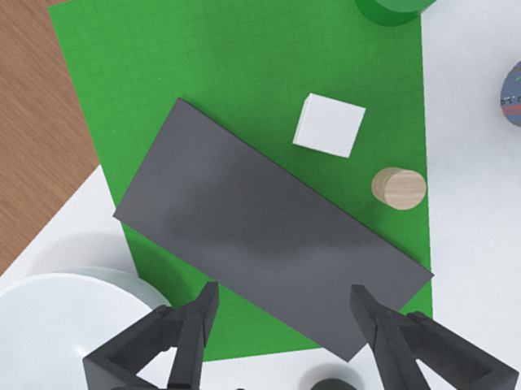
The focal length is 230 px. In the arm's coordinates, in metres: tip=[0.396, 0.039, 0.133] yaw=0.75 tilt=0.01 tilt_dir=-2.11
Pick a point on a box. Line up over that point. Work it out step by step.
Box: at (263, 231)
Where the gripper would land: (279, 248)
Error right in the image ≈ -0.014 m
Error up in the image ≈ 0.014 m
Image right, in the arm's axes = (cos(yaw), sin(yaw)) = (cos(0.75), sin(0.75)) = (0.732, 0.682)
Image up, in the arm's axes = (-sin(yaw), cos(yaw)) = (-0.682, 0.732)
Move = error right × image right + error up × image up = -0.014 × (0.732, 0.682) + 0.014 × (-0.682, 0.732) = (-0.020, 0.001) m
Target = tip + move = (0.396, 0.039) + (-0.020, 0.001) = (0.376, 0.040) m
Length of the move = √((-0.020)² + 0.001²) = 0.02002 m
Lined up already (within 0.02 m)? 0.02002 ≥ 0.02, so no
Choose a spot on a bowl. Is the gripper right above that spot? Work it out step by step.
Bowl: at (71, 326)
Where the gripper would land: (279, 248)
Error right in the image ≈ -0.203 m
Error up in the image ≈ -0.093 m
Image right, in the arm's axes = (cos(yaw), sin(yaw)) = (cos(0.75), sin(0.75)) = (0.732, 0.682)
Image up, in the arm's axes = (-sin(yaw), cos(yaw)) = (-0.682, 0.732)
Move = error right × image right + error up × image up = -0.203 × (0.732, 0.682) + (-0.093) × (-0.682, 0.732) = (-0.085, -0.207) m
Target = tip + move = (0.396, 0.039) + (-0.085, -0.207) = (0.311, -0.168) m
Length of the move = √((-0.085)² + (-0.207)²) = 0.224 m
Lined up (within 0.02 m)? 0.224 ≥ 0.02, so no
